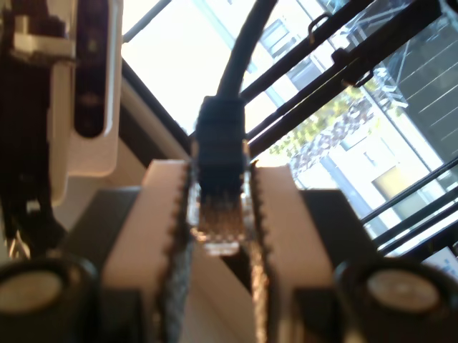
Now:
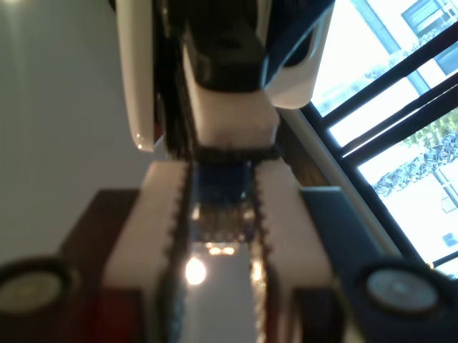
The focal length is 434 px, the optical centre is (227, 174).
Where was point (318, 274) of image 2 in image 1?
on the gripper
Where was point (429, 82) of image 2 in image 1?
[282, 97]
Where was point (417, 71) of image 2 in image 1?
[272, 87]
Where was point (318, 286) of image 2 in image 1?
on the gripper
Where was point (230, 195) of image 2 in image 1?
moved
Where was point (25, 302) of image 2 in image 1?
on the gripper
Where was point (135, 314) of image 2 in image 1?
on the gripper
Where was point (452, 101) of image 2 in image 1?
[305, 113]
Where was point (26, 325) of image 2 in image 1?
on the gripper
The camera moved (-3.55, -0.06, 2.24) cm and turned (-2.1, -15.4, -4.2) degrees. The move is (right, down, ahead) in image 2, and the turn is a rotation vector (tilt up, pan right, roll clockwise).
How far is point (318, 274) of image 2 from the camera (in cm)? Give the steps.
Match in image 1: it moves with the camera, so can't triangulate
Depth by eye ≈ 7.3 cm
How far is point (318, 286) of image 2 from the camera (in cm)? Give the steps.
Match in image 1: it moves with the camera, so can't triangulate
Depth by eye ≈ 7.1 cm
